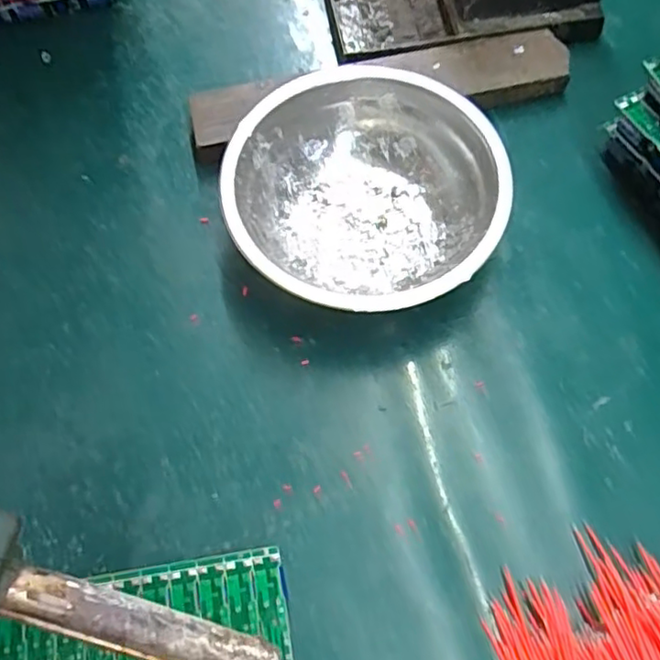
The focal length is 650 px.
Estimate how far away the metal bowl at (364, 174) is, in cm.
30.8
